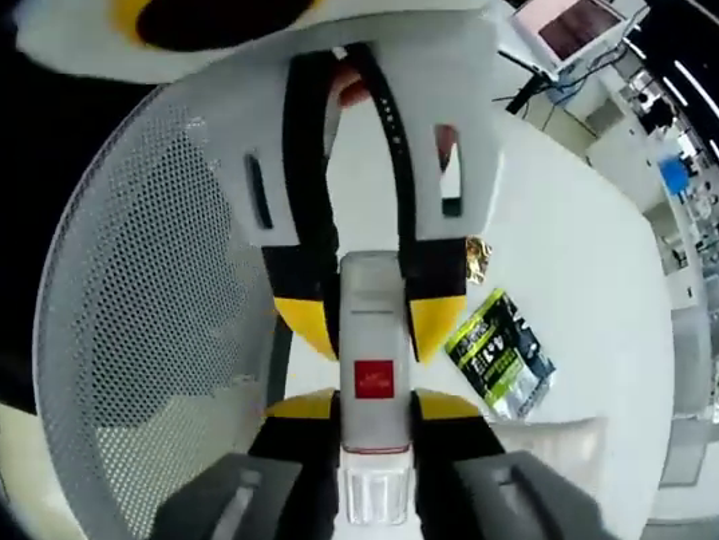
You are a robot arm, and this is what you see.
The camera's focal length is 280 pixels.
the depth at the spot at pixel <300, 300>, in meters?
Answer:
Roughly 0.103 meters.
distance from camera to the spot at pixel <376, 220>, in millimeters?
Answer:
I'd say 299 millimeters.
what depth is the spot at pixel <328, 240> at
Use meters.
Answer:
I'd estimate 0.100 meters.
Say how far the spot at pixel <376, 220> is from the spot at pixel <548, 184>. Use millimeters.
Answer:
My estimate is 369 millimeters.
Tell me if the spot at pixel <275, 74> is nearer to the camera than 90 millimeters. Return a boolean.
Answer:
True
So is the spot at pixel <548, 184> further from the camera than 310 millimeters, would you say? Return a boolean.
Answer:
True
